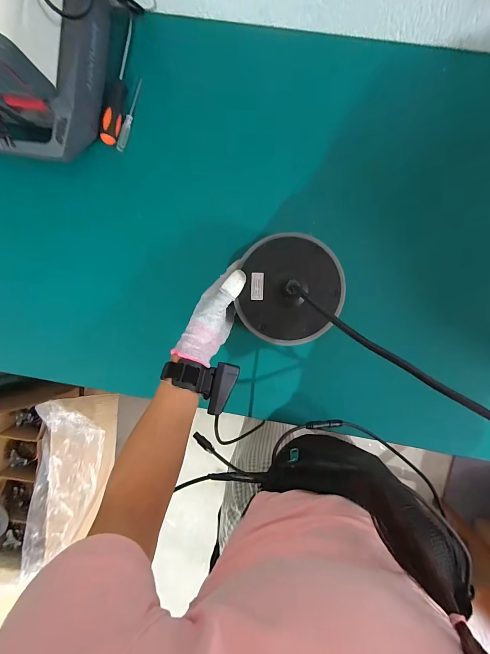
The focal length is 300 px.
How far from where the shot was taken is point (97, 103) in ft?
1.475

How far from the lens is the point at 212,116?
0.558 m

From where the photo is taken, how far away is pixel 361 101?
541mm

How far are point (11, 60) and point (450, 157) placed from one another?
23.74 inches

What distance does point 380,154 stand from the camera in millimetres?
543

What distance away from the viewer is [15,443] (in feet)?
3.091

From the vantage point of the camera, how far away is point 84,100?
42.5 cm

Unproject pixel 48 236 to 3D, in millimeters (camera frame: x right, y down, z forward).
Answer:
(-342, -157, 528)

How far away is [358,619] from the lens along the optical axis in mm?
157

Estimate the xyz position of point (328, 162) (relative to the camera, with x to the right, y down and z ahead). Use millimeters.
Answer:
(162, -318, 586)

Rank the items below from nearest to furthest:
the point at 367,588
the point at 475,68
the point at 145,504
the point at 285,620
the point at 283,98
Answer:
the point at 285,620 < the point at 367,588 < the point at 145,504 < the point at 475,68 < the point at 283,98

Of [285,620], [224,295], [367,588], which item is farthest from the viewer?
[224,295]

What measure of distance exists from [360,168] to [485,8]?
0.749 ft

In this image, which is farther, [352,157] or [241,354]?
[352,157]

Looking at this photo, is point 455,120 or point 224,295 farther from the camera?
point 455,120

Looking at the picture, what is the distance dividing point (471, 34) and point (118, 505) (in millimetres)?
742

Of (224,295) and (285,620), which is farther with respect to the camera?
(224,295)

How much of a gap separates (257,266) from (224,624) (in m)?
0.334

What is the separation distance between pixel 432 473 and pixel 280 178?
133.7 cm

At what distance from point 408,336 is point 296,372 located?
0.213 metres

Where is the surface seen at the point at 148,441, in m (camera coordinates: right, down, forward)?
(-0.106, 0.126, 0.333)

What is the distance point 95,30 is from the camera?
425 millimetres

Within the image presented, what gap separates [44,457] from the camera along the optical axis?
2.914 ft
